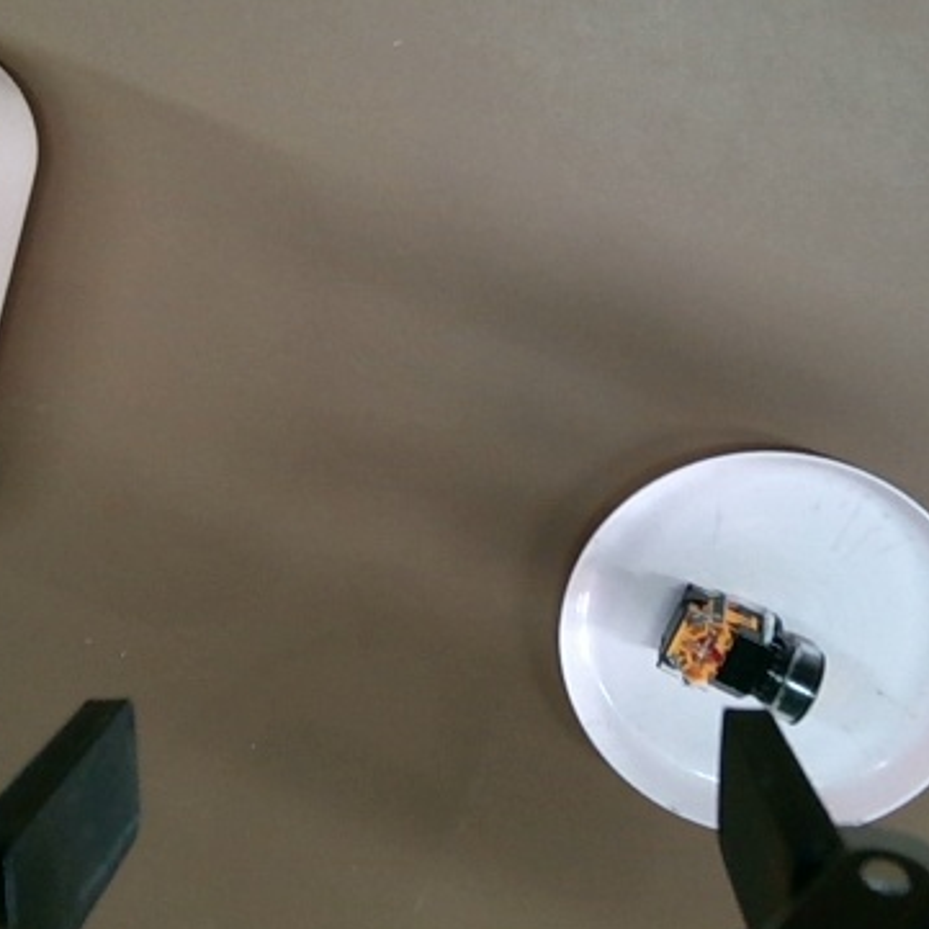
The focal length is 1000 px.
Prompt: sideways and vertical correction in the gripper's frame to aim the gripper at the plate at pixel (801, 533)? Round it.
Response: Move 15 cm to the right and 5 cm down.

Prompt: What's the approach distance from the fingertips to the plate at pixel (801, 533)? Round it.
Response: Estimated 27 cm.

